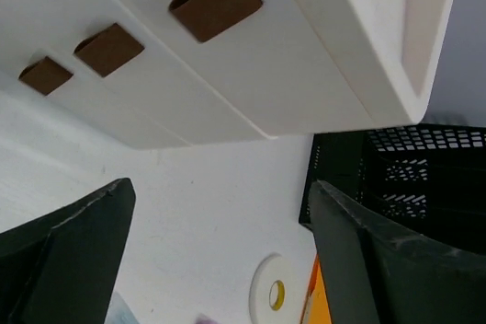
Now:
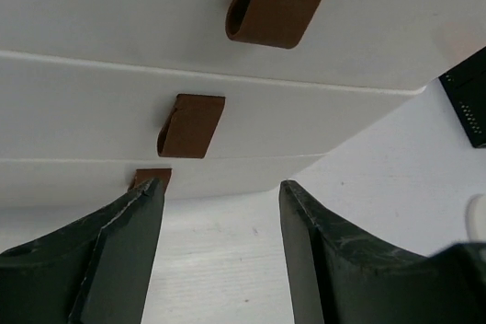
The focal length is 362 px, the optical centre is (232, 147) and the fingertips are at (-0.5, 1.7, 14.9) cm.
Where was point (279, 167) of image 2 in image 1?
[151, 132]
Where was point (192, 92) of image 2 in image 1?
[125, 28]
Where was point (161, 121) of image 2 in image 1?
[91, 32]
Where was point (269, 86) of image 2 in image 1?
[175, 63]
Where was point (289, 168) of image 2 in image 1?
[158, 139]
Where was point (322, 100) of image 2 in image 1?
[204, 97]
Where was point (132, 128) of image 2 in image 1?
[67, 24]
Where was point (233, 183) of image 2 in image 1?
[112, 122]
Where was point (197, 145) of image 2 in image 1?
[104, 66]
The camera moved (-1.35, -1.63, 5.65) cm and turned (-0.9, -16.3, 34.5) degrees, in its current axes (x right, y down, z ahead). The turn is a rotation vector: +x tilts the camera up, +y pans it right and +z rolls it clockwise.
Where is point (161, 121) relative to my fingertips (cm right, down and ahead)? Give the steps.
Match in image 1: (91, 32)
Lens distortion: small
With the camera's turn undone = (91, 32) rotated by (0.9, 16.3, -34.5) degrees = (157, 100)
Parallax in y = 100 - 121 = -21 px
Pixels from centre = 100 - 147 = -47 px
Depth = (focal length * move down - pixels from centre * move ahead) / parallax = (362 * (-1.63) - (-47) * 5.65) / (-21) = (-590.06 - (-265.55)) / (-21) = -324.51 / (-21) = 15.5 cm
Right of the camera = (x - centre x) * depth / focal length = (161 - 232) * 15.5 / 362 = -3.0 cm
Down from the camera = (y - centre y) * depth / focal length = (121 - 147) * 15.5 / 362 = -1.1 cm
From the fingertips = (right, down, depth) - fingertips = (-3.0, -1.1, 15.5) - (-0.5, 1.7, 14.9) = (-2.5, -2.8, 0.6) cm
Between the fingers? no
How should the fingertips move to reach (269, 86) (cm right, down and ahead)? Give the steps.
Match in image 1: (175, 63)
Lens distortion: small
With the camera's turn undone = (175, 63) rotated by (0.9, 16.3, -34.5) degrees = (234, 76)
Parallax in x = 234 - 269 = -35 px
Pixels from centre = 234 - 232 = 2 px
Depth = (focal length * move right - pixels from centre * move ahead) / parallax = (362 * (-1.35) - 2 * 5.65) / (-35) = (-488.7 - 11.3) / (-35) = -500 / (-35) = 14.3 cm
Right of the camera = (x - centre x) * depth / focal length = (269 - 232) * 14.3 / 362 = 1.5 cm
Down from the camera = (y - centre y) * depth / focal length = (86 - 147) * 14.3 / 362 = -2.4 cm
From the fingertips = (right, down, depth) - fingertips = (1.5, -2.4, 14.3) - (-0.5, 1.7, 14.9) = (2.0, -4.1, -0.6) cm
Between the fingers? no
